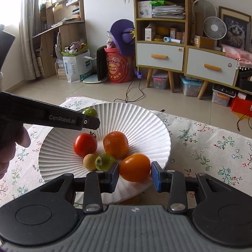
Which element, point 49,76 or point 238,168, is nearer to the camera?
point 238,168

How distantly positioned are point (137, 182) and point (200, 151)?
136 millimetres

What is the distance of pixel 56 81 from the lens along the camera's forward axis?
63.53 inches

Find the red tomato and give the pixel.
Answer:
(85, 144)

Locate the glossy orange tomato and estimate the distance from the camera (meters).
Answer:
(135, 167), 0.134 meters

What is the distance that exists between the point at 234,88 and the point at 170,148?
961 millimetres

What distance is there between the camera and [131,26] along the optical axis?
103.6cm

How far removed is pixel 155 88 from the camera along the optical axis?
1158 mm

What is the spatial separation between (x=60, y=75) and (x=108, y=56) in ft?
2.52

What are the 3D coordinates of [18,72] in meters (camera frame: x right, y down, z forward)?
(-1.649, -0.829, 1.645)

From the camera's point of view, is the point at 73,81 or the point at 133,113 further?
the point at 73,81

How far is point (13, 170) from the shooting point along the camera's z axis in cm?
21.9

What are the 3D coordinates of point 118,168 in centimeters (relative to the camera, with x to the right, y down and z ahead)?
(-0.8, 4.0, 13.3)

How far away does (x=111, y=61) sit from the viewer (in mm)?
1201

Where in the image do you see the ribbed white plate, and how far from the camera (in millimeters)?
[146, 124], 247 millimeters

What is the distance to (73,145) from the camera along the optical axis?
24.2 cm

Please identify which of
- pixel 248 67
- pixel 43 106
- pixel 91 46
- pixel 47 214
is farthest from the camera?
pixel 91 46

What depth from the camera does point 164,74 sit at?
1080 mm

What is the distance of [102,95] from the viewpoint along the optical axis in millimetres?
1155

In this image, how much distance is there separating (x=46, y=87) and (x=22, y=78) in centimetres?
76.5
